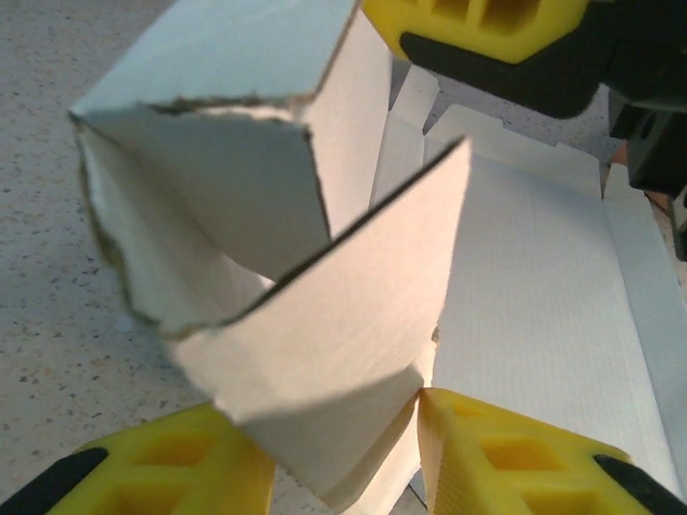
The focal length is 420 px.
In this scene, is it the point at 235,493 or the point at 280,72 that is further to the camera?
the point at 235,493

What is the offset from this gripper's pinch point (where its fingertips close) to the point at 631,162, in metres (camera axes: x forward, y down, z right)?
(0.004, -0.056, 0.067)

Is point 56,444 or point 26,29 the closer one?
point 56,444

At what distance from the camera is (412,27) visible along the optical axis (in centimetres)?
8.1

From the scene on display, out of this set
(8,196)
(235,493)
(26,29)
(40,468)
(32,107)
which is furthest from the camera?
(26,29)

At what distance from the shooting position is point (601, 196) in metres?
0.280

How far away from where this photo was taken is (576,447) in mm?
64

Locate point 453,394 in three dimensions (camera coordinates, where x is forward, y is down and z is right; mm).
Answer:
(85, 28, 22)

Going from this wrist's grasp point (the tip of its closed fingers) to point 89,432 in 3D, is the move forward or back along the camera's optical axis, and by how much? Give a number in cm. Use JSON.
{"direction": "forward", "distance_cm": 6.3}

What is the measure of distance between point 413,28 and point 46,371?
18.2 centimetres

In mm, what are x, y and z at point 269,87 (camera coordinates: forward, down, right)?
(40, -16, -7)

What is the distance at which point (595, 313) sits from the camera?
222 mm

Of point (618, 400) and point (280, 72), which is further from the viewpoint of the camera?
point (618, 400)

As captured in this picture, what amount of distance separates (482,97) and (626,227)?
0.462ft

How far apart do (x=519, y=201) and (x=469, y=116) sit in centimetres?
8.2

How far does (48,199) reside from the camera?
0.211 m

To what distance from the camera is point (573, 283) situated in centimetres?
23.2

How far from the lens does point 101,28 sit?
11.75 inches

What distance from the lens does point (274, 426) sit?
0.055 meters

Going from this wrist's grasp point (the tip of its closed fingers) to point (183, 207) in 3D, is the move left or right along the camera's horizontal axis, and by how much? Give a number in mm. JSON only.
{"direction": "left", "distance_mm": 22}

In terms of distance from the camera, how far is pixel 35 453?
0.492 ft

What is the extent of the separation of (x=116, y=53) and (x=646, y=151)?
319 mm

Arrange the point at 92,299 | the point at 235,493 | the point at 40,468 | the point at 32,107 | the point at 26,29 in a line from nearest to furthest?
the point at 235,493
the point at 40,468
the point at 92,299
the point at 32,107
the point at 26,29

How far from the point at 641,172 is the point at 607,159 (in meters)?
0.251

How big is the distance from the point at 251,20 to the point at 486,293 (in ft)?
0.648

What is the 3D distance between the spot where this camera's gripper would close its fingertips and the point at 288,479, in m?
0.085

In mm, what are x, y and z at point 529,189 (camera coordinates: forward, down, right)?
(271, -44, 121)
